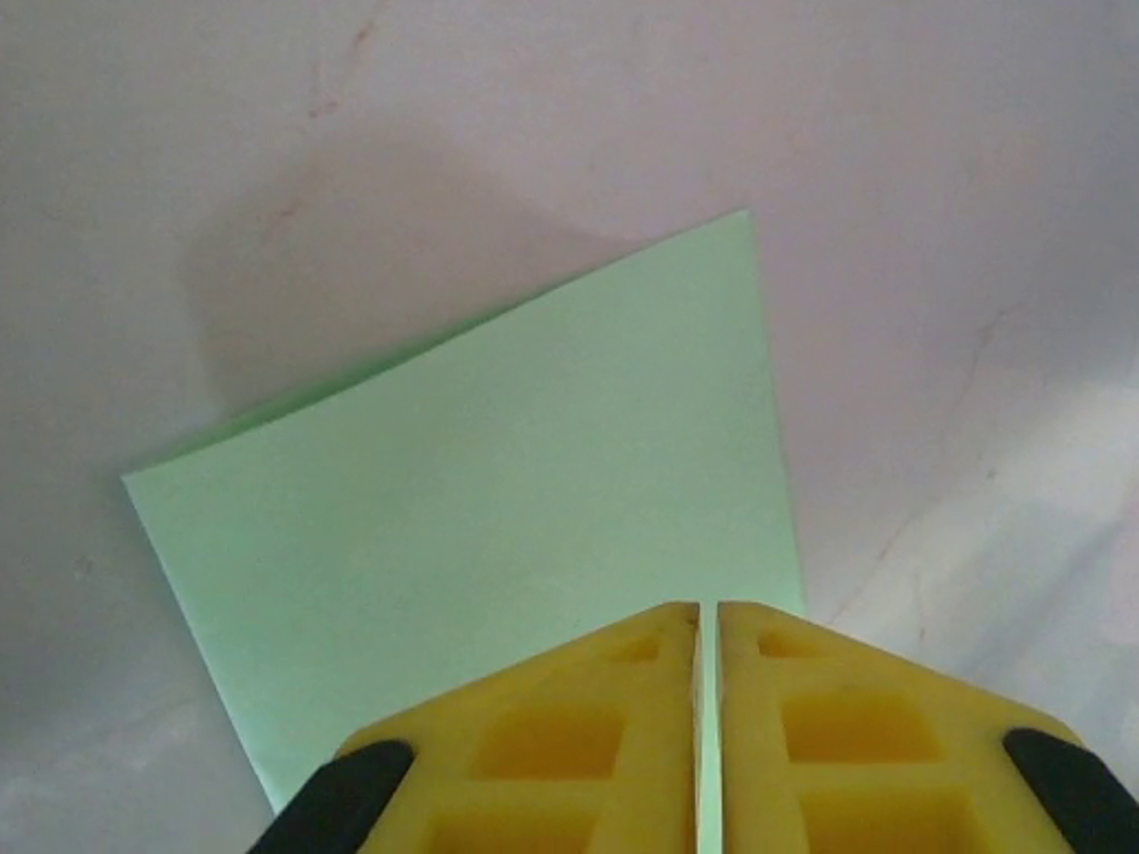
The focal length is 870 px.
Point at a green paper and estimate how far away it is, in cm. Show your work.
Location: (563, 468)
Opposite edges: (205, 660), (776, 418)
Span in the image = √((776 − 205)² + (660 − 418)²) = 620 px
Real span ≈ 9.8 cm
Distance = focal length × real span ÷ span in the image = 870 × 9.8 ÷ 620 = 13.8 cm
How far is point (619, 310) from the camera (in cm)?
13.3
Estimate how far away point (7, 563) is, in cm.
8.4
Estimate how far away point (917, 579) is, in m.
0.21
